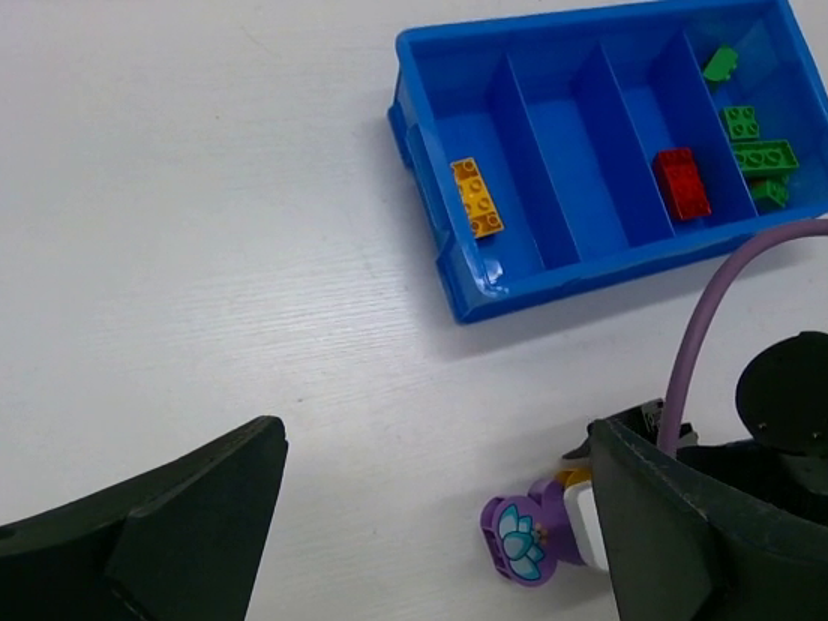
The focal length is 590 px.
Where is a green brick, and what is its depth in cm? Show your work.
Location: (761, 158)
Edges: (737, 160), (796, 157)
Span in pixels = √((796 − 737)² + (160 − 157)²) = 59 px
True span ≈ 5.3 cm
Distance = focal length × true span / span in pixels = 590 × 5.3 / 59 = 53.0 cm
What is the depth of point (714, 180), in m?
0.50
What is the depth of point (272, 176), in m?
0.45
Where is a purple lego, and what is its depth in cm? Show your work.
Location: (528, 533)
Edges: (517, 496), (548, 579)
Span in pixels = √((548 − 517)² + (579 − 496)²) = 89 px
True span ≈ 6.1 cm
Distance = focal length × true span / span in pixels = 590 × 6.1 / 89 = 40.4 cm
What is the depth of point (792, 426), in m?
0.25
